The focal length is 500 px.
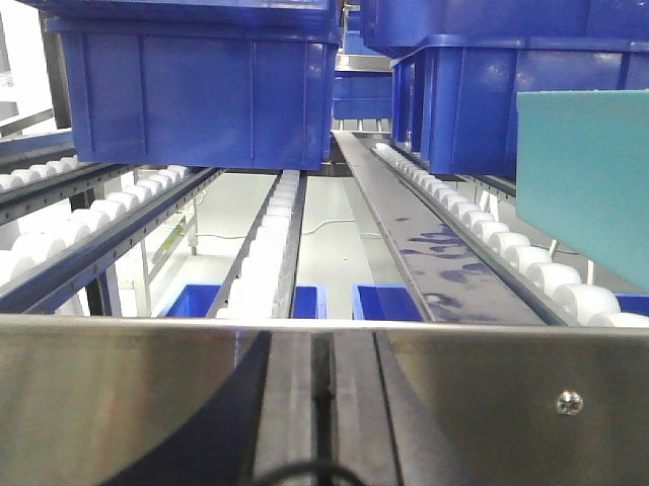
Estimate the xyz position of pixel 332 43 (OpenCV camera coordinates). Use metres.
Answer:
(0.023, -0.212, 0.596)

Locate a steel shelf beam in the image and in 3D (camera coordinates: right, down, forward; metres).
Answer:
(122, 405), at (-0.057, 0.056, 0.151)

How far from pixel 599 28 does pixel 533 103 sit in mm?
346

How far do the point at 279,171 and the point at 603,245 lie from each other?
42.2 centimetres

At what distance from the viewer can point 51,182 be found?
0.599 meters

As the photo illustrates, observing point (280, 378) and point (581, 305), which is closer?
point (280, 378)

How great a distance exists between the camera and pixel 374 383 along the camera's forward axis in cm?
9.2

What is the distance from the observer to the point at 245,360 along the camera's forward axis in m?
0.100

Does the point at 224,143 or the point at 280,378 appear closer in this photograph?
the point at 280,378

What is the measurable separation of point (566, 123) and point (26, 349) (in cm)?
34.9

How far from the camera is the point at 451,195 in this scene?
0.497m

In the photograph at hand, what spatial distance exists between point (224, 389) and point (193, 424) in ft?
0.041

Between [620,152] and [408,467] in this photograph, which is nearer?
[408,467]

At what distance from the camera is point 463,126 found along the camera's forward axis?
0.632 meters

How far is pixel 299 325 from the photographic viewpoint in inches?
5.78

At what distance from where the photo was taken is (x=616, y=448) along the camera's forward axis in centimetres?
14.8

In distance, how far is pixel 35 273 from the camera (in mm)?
288

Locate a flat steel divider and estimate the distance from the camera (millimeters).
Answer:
(426, 254), 302 millimeters

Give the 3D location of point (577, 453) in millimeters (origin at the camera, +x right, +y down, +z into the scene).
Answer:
(78, 68, 148)
